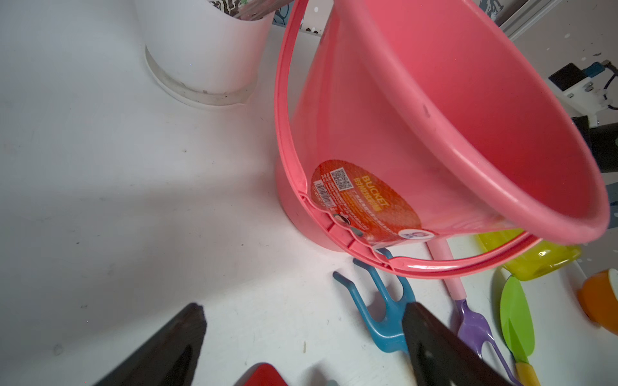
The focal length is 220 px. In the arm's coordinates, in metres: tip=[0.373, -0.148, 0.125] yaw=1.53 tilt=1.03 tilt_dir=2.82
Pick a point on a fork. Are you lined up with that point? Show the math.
Fork: pixel (385, 320)
Spot straight below the gripper: (251, 313)
Offset right in the image ≈ 0.129 m
Offset up in the image ≈ -0.007 m
Image right, in the arm's axes = (cos(yaw), sin(yaw)) = (cos(1.53), sin(1.53)) = (0.041, 0.999)
Image up, in the arm's axes = (-sin(yaw), cos(yaw)) = (-0.999, 0.041)
Move = offset right · image right + offset up · image up = 0.129 · (0.041, 0.999) + (-0.007) · (-0.999, 0.041) = (0.012, 0.129) m
Target = tip + move = (0.373, -0.148) + (0.012, 0.129) = (0.385, -0.019) m
Length of the move = √(0.012² + 0.129²) = 0.130 m
Lined up (within 0.02 m)? 0.130 ≥ 0.02, so no
